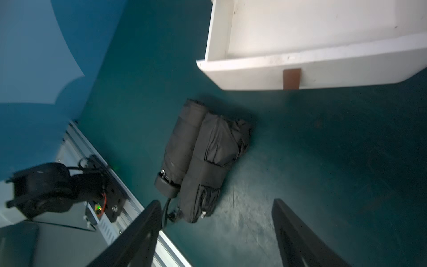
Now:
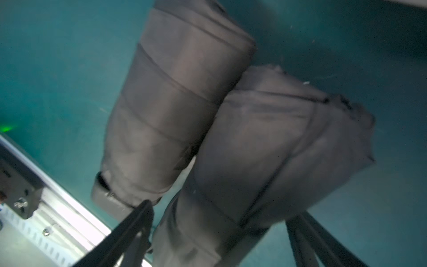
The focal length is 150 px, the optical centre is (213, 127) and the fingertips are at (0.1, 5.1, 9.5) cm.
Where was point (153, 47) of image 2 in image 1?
[182, 115]
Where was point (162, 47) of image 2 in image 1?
[184, 115]
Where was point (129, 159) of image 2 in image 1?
[175, 154]
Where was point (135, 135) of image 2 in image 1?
[175, 142]
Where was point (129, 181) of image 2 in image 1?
[174, 166]
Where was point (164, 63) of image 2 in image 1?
[185, 119]
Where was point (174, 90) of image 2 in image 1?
[188, 125]
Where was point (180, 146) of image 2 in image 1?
[190, 145]
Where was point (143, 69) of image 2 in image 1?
[180, 122]
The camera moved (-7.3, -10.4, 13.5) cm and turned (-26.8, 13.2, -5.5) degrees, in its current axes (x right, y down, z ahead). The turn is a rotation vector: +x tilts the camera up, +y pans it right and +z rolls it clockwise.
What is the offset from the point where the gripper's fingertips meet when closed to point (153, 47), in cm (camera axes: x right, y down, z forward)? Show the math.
In image 1: (182, 115)
Lens distortion: small, but non-square pixels can throw off triangulation
Estimated depth ≈ 7.8 cm
Right of the camera ≈ -3.2 cm
Down from the camera ≈ -3.9 cm
From the fingertips = (right, down, depth) - fingertips = (-3.2, -3.9, 7.8) - (0.1, 5.1, 9.5) = (-3.3, -9.0, -1.7) cm
If I closed now, would that point be between the fingertips? no
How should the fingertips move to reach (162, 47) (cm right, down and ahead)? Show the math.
In image 1: (184, 115)
Lens distortion: small, but non-square pixels can throw off triangulation
Estimated depth ≈ 7.6 cm
Right of the camera ≈ -2.6 cm
Down from the camera ≈ -3.8 cm
From the fingertips = (right, down, depth) - fingertips = (-2.6, -3.8, 7.6) - (0.1, 5.1, 9.5) = (-2.7, -8.9, -1.9) cm
If I closed now, would that point be between the fingertips? no
